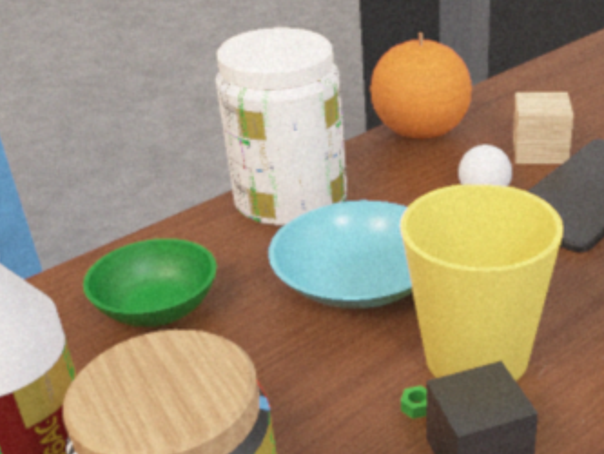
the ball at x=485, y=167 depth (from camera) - 0.651 m
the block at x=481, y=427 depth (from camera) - 0.418 m
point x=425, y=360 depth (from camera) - 0.526 m
